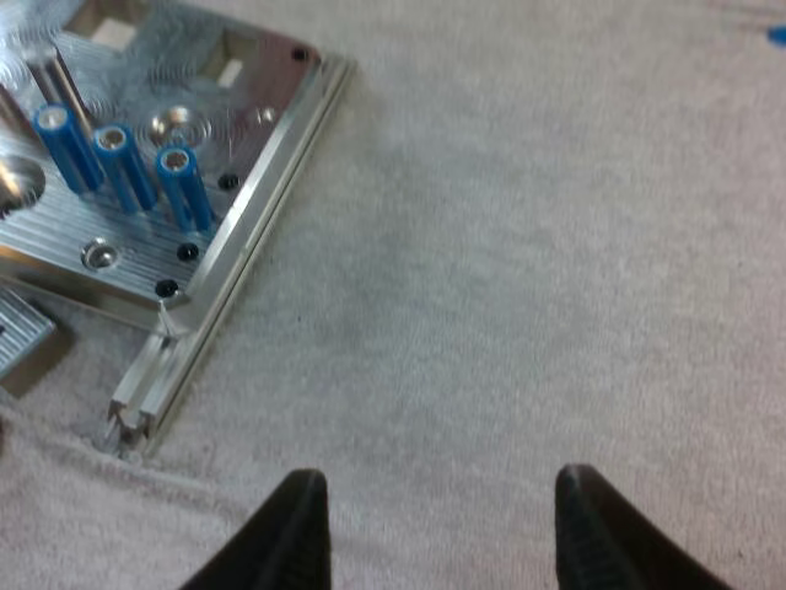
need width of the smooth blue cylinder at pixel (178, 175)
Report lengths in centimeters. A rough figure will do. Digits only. 2
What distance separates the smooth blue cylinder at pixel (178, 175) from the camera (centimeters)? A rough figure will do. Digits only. 34
